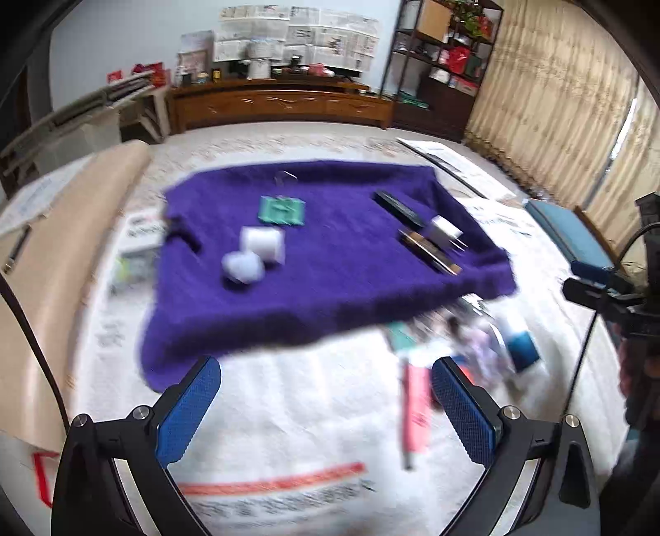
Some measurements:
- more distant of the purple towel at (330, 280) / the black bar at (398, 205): black bar
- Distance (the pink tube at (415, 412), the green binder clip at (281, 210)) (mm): 223
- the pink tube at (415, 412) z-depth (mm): 153
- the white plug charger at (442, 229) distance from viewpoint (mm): 261
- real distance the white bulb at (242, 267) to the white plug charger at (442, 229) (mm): 215
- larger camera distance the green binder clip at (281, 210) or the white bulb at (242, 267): green binder clip
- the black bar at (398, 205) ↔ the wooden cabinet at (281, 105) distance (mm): 1865
